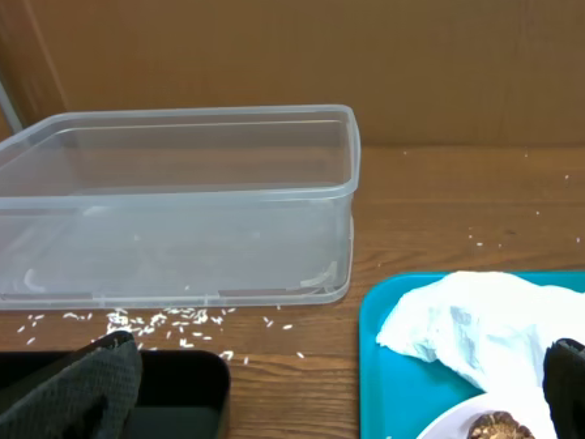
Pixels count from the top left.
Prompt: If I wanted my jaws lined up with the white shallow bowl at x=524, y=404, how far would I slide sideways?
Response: It comes to 102 mm right.

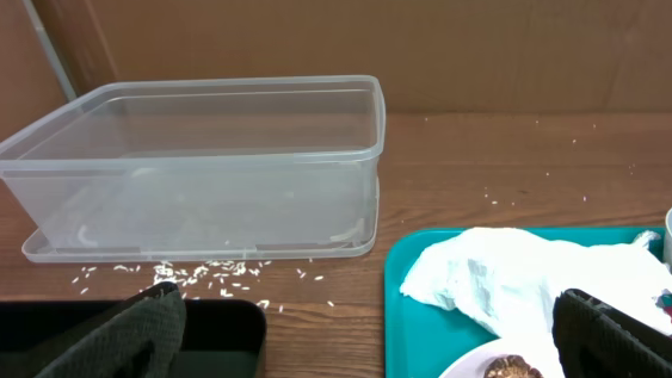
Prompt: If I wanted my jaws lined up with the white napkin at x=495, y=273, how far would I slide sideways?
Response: It comes to 85 mm right.

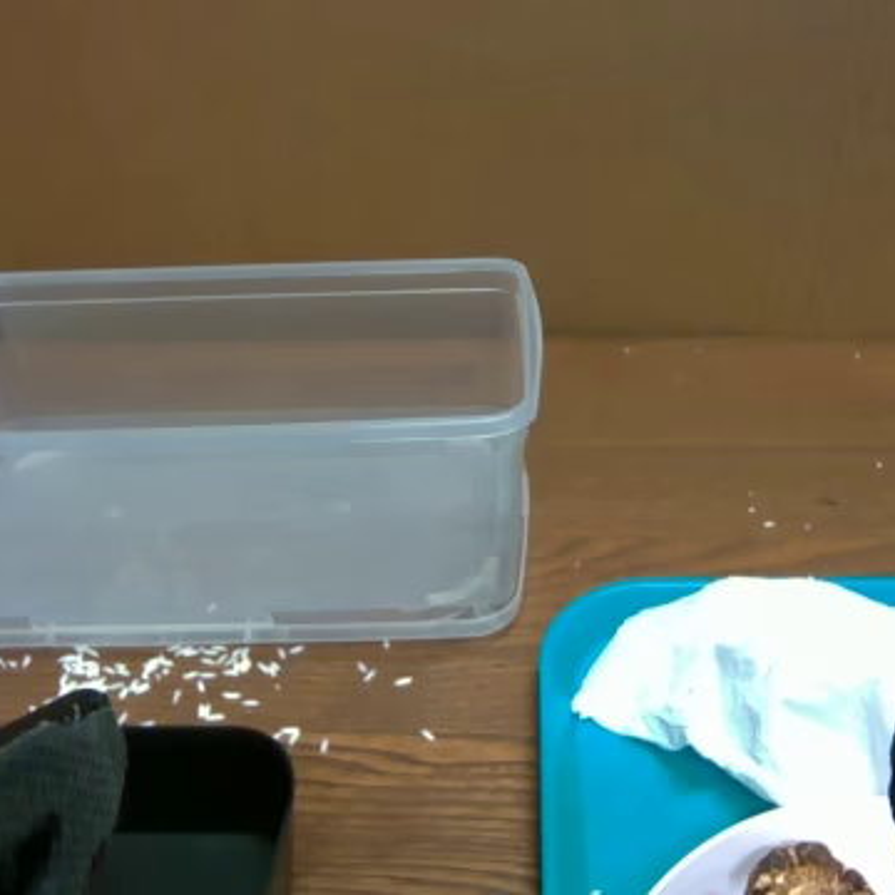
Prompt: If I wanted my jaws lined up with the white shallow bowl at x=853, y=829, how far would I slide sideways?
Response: It comes to 102 mm right.

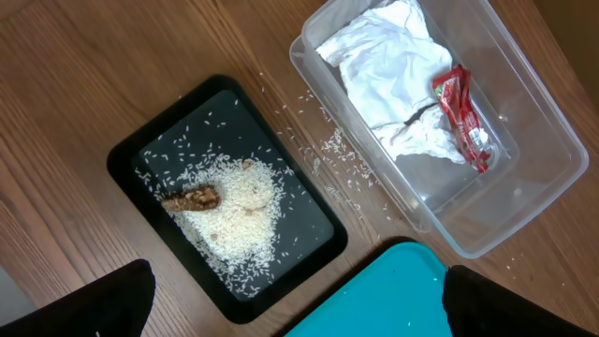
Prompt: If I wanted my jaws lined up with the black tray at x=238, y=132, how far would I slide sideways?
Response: It comes to 84 mm left.

